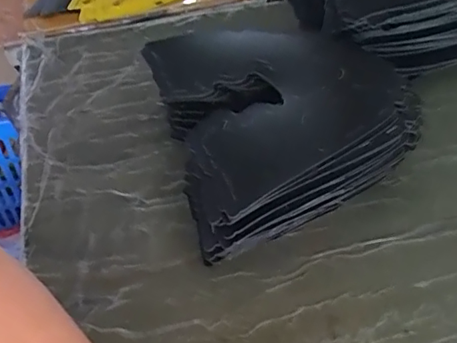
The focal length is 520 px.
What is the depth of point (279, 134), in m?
0.47
